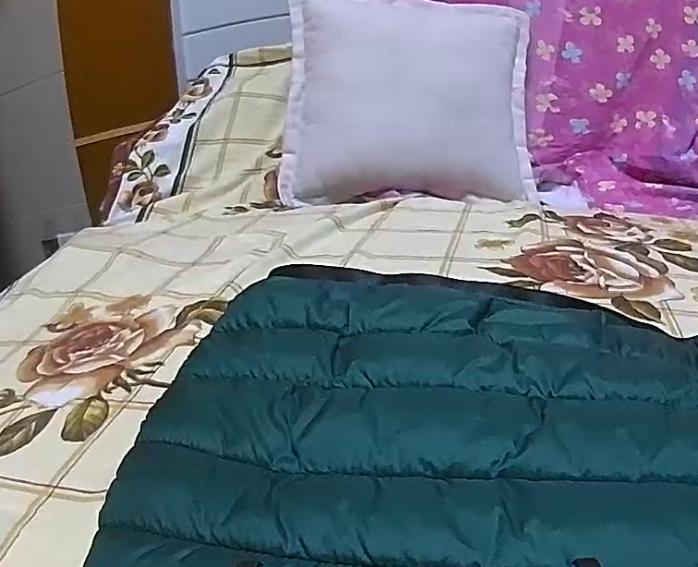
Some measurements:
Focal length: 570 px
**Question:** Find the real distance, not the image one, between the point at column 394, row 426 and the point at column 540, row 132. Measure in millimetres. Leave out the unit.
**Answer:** 965

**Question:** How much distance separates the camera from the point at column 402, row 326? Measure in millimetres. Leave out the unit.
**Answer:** 256

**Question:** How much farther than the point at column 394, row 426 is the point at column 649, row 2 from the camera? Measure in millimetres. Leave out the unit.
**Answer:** 708

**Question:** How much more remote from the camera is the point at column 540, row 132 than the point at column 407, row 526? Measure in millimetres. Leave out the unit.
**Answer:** 875

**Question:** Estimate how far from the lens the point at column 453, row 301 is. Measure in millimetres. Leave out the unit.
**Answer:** 262

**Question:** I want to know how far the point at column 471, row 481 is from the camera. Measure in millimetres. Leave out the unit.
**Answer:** 164

